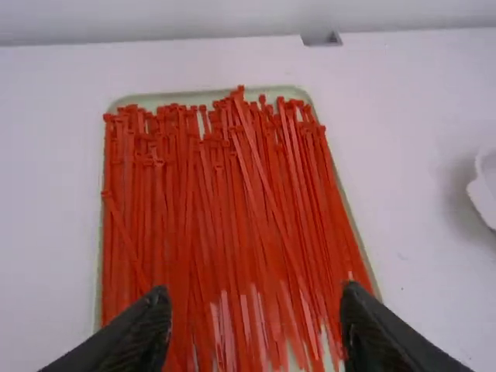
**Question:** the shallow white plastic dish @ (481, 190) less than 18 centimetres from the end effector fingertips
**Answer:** no

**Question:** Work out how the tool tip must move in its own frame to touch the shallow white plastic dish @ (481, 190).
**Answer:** right 24.5 centimetres, down 7.2 centimetres, forward 22.1 centimetres

